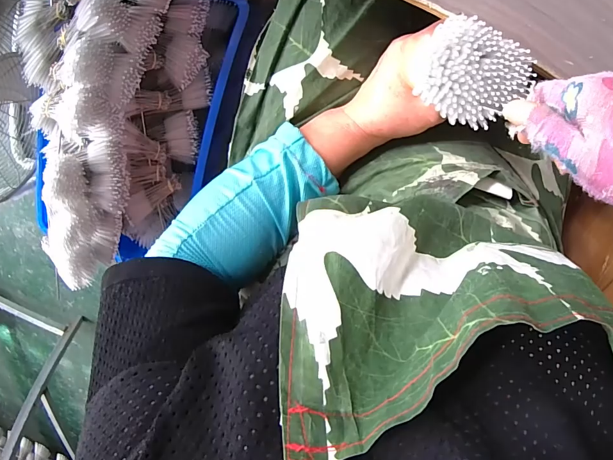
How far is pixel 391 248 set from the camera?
0.198 metres

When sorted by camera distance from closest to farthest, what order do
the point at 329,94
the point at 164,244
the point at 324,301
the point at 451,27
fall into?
the point at 324,301, the point at 451,27, the point at 164,244, the point at 329,94

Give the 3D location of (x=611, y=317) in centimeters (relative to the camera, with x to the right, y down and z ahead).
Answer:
(12.1, 3.9, 12.2)

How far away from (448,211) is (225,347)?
161mm

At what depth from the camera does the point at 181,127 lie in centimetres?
69.8

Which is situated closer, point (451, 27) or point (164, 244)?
point (451, 27)

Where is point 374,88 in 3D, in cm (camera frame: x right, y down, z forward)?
(5.0, -11.1, 29.0)

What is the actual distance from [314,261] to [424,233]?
0.252ft

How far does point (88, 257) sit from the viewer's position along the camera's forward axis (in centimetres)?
67.5

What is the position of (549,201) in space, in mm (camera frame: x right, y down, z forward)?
(240, -27, 336)

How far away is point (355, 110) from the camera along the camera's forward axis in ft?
0.976

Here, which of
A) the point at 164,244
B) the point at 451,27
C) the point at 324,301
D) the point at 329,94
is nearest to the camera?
the point at 324,301

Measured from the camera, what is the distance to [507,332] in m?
0.186

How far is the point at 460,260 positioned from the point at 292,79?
21.3 centimetres

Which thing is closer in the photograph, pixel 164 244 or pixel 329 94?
pixel 164 244

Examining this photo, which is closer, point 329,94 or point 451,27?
point 451,27

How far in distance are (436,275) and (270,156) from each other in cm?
15.8

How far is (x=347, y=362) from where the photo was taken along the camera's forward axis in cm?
16.7

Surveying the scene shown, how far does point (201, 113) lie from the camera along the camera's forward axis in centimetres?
71.1

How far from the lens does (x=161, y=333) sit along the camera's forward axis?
0.716 feet

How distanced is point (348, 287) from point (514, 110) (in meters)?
0.143

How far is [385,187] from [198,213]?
143 millimetres

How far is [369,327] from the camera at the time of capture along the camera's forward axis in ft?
0.592
